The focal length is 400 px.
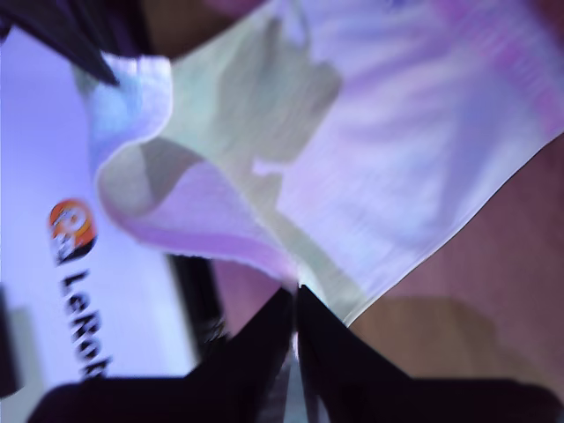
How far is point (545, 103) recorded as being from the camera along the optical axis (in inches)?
12.64

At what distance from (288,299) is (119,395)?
0.220 ft

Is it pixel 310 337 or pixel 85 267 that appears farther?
pixel 85 267

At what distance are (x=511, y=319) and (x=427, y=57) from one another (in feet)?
0.712

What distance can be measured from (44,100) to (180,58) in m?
0.115

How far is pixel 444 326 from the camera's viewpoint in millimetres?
309

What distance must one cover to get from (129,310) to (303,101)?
21.2 centimetres

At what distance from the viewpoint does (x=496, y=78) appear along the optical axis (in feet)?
1.062

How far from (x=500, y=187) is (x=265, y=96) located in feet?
0.659

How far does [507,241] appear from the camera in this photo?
1.029ft

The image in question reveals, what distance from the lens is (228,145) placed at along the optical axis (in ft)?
1.050

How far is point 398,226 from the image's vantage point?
316mm

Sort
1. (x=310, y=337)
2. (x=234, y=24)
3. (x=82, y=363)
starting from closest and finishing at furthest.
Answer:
(x=310, y=337)
(x=82, y=363)
(x=234, y=24)

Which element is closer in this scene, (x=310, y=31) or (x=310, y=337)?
(x=310, y=337)

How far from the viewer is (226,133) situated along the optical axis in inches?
12.64

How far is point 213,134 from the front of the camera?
32.1cm

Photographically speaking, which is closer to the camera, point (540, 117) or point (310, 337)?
point (310, 337)

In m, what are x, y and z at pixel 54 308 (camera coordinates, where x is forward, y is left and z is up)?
(0.303, 0.177, -0.072)

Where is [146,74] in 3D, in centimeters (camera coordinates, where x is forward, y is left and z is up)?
(16.4, 5.8, 5.7)

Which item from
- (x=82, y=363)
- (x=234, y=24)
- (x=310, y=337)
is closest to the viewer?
(x=310, y=337)

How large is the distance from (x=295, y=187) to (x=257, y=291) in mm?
88

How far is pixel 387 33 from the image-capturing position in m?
0.329

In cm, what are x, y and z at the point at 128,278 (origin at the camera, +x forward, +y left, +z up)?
(30.9, 12.3, -5.0)
